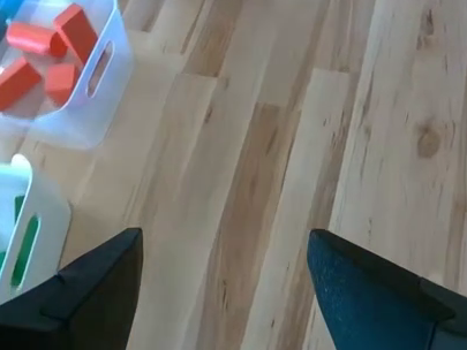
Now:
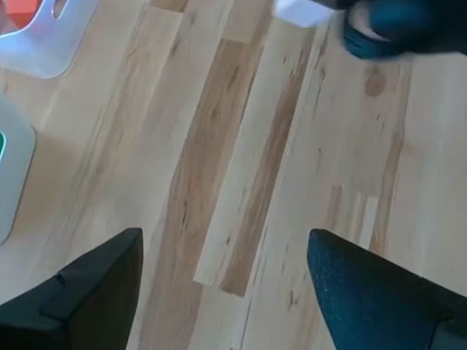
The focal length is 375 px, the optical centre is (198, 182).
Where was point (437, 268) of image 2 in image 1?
out of view
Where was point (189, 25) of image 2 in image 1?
[223, 90]
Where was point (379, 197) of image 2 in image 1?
[444, 273]
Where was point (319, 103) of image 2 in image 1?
[367, 167]
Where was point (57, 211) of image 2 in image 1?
hidden
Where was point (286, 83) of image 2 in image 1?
[328, 147]
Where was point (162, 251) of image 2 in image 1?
[201, 335]
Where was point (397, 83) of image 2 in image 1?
[453, 142]
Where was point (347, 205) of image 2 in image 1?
hidden
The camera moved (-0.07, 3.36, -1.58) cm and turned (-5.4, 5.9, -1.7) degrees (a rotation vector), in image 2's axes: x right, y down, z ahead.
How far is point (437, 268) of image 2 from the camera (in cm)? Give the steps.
In image 1: out of view, so can't triangulate
Depth ≈ 30.2 cm
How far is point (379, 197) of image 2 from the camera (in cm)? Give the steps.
In image 1: (444, 273)
Lens distortion: small
Corrected for the turn = (444, 273) rotated by (5.4, -5.9, 1.7) degrees = (386, 238)
Shift in y = 238 - 197 = 41 px
Pixels from centre = 238 - 182 = 56 px
Depth = (focal length * move down - pixels from centre * move ahead) / shift = (375 * 3.36 - 56 * (-1.58)) / 41 = (1260 - (-88.48)) / 41 = 1348.48 / 41 = 32.9 cm
